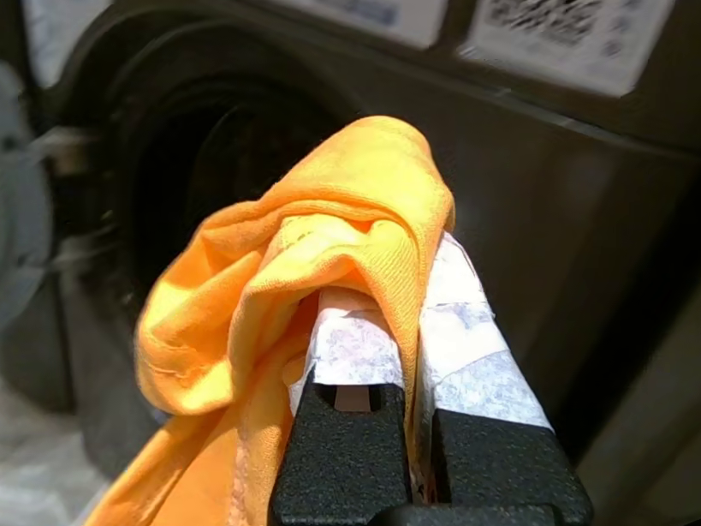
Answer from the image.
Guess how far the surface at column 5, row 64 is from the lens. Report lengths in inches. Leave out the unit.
23.8

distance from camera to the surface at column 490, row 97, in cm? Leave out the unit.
32.9

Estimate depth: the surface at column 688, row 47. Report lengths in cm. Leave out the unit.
28.0

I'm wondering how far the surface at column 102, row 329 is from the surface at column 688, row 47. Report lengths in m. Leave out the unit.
0.739

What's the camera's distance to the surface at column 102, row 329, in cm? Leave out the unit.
76.7

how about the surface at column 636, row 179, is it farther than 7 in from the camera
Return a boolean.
True

